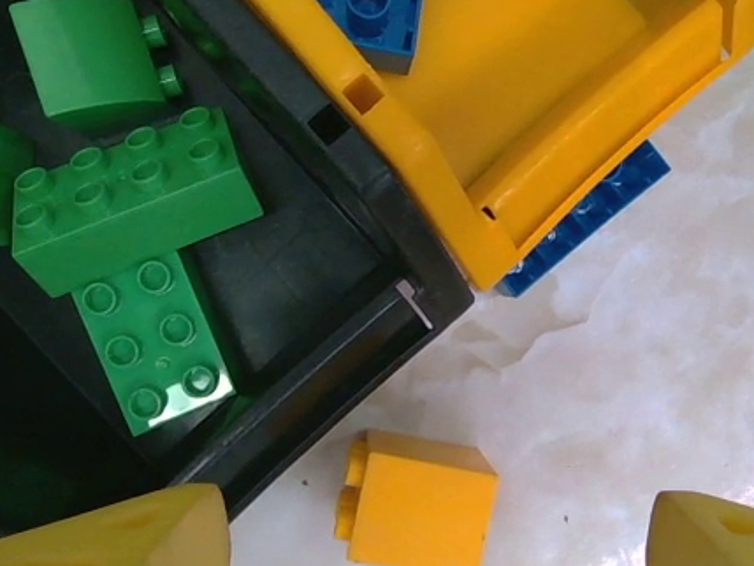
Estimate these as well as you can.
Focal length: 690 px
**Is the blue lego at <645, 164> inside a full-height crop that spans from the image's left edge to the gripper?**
no

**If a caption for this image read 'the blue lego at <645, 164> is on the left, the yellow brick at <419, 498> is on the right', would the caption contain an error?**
yes

